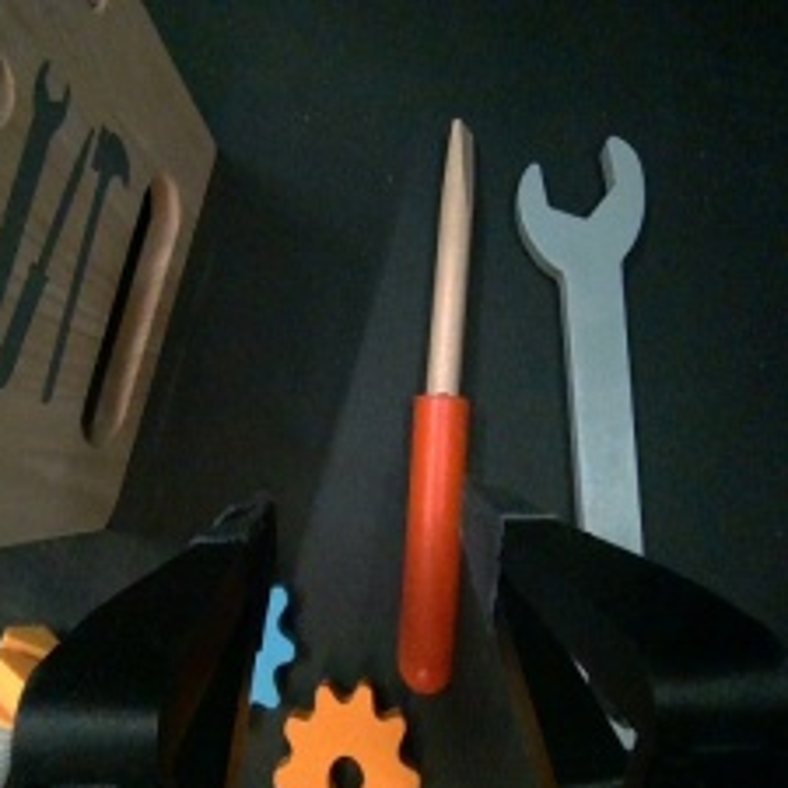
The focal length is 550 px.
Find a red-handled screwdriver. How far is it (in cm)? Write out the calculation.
Position in the image: (432, 576)
Opposite edges: (413, 404), (466, 408)
Span in the image = √((466 − 413)² + (408 − 404)²) = 53 px
Real span ≈ 1.7 cm
Depth = focal length × real span / span in the image = 550 × 1.7 / 53 = 17.6 cm
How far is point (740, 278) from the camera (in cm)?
18.6
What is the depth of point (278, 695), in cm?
19.9
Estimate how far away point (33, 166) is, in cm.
12.8
